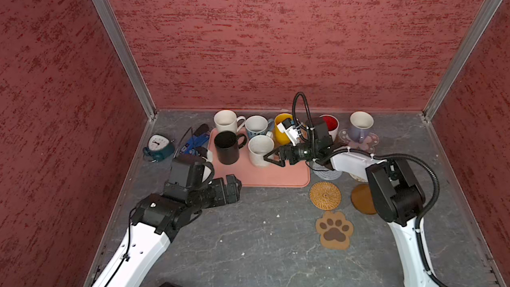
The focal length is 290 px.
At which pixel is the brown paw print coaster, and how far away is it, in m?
(335, 231), 0.912 m
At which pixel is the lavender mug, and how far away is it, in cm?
(360, 124), 113.3 cm
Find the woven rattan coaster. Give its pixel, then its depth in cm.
(325, 195), 98.4 cm
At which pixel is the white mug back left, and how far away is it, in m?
(225, 119), 1.114 m
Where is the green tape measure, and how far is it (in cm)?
(159, 147), 106.3 cm
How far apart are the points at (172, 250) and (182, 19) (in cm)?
72.9
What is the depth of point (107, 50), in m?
0.974
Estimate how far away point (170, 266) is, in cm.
84.9
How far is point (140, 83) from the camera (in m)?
1.147
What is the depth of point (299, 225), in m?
0.928
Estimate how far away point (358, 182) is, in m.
1.025
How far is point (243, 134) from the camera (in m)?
1.067
